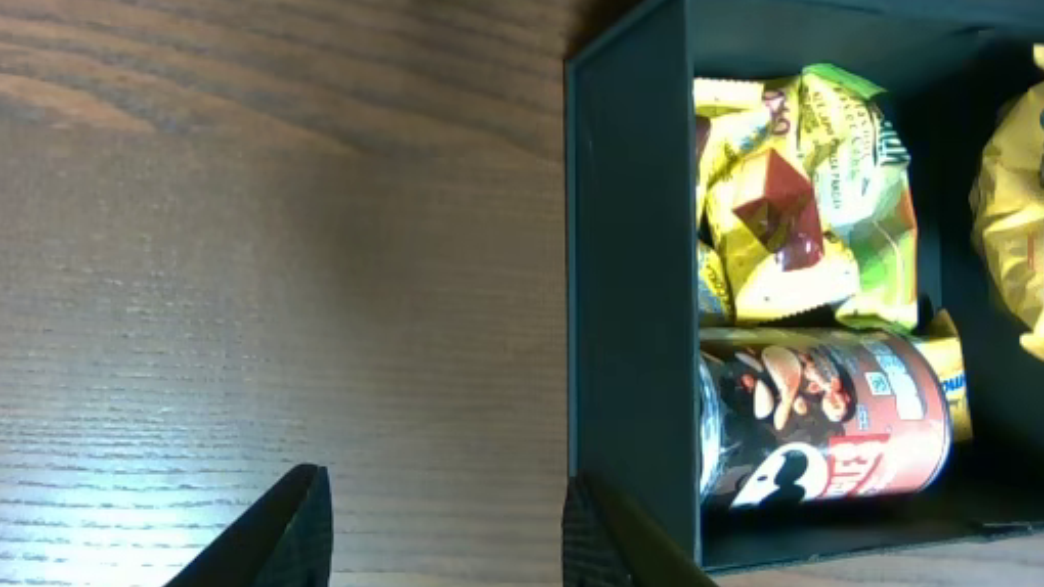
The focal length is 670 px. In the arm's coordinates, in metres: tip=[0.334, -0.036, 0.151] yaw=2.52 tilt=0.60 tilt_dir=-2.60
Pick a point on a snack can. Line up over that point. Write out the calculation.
Snack can: at (828, 424)
Going straight down, the gripper lands at: (330, 388)
Gap right in the picture ≈ 0.156 m
Gap up in the picture ≈ -0.006 m
Picture right, in the arm's axes = (cos(yaw), sin(yaw)) = (cos(2.52), sin(2.52)) = (-0.813, 0.582)
Picture up, in the arm's axes = (-sin(yaw), cos(yaw)) = (-0.582, -0.813)
Move = gap right · picture right + gap up · picture up = 0.156 · (-0.813, 0.582) + (-0.006) · (-0.582, -0.813) = (-0.123, 0.096) m
New position = tip + move = (0.334, -0.036) + (-0.123, 0.096) = (0.211, 0.060) m
Distance to move = √((-0.123)² + 0.096²) = 0.156 m
Lined up to begin with (within 0.02 m)? 0.156 ≥ 0.02, so no
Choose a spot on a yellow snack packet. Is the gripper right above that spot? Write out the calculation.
Yellow snack packet: at (1036, 246)
Going straight down, the gripper lands at: (330, 388)
Gap right in the picture ≈ 0.232 m
Gap up in the picture ≈ 0.053 m
Picture right, in the arm's axes = (cos(yaw), sin(yaw)) = (cos(2.52), sin(2.52)) = (-0.813, 0.582)
Picture up, in the arm's axes = (-sin(yaw), cos(yaw)) = (-0.582, -0.813)
Move = gap right · picture right + gap up · picture up = 0.232 · (-0.813, 0.582) + 0.053 · (-0.582, -0.813) = (-0.219, 0.092) m
New position = tip + move = (0.334, -0.036) + (-0.219, 0.092) = (0.115, 0.056) m
Distance to move = √((-0.219)² + 0.092²) = 0.238 m
Lined up (within 0.02 m)? 0.238 ≥ 0.02, so no
